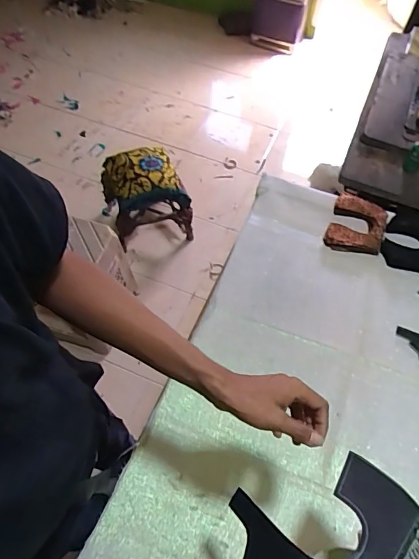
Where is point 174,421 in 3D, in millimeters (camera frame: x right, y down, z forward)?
(-65, 261, 769)

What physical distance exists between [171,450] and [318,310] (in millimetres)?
426

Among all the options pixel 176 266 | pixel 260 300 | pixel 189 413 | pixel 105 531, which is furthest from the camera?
pixel 176 266

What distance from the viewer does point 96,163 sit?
2.070 metres

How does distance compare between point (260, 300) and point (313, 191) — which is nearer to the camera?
point (260, 300)

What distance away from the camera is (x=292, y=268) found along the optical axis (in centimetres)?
97.5

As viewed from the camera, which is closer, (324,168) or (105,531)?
(105,531)

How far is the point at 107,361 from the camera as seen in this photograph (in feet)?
5.139

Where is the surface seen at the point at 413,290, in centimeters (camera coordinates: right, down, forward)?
(46.4, 2.6, 94.9)

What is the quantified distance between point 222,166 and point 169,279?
0.749 m

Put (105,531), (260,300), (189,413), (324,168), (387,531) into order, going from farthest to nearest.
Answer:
(324,168), (260,300), (189,413), (105,531), (387,531)

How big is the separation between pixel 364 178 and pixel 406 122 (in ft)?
0.940

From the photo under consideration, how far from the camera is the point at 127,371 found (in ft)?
5.095

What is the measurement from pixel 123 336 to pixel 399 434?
23.09 inches

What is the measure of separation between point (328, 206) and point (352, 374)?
0.437m

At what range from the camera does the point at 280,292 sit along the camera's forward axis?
93.9 centimetres

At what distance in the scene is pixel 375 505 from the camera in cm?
45.5

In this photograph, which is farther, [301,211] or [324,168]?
[324,168]

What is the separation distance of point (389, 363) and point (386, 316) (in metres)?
0.106

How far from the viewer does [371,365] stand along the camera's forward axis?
2.790 feet

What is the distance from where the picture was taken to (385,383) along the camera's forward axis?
83.1 cm

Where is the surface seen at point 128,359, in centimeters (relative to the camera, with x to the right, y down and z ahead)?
(-30.8, 30.6, 159.3)

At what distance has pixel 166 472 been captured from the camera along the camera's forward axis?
0.717 m
